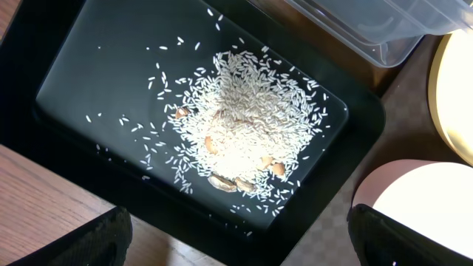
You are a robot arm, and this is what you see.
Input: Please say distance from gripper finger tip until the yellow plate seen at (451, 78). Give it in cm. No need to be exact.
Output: 25 cm
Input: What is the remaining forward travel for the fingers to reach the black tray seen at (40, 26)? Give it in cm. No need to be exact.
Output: 12 cm
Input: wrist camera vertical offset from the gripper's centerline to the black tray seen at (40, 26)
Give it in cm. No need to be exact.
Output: up 7 cm
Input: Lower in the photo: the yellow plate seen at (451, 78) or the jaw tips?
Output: the jaw tips
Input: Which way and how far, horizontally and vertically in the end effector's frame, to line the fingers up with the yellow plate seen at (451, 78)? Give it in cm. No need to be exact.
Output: right 20 cm, up 2 cm
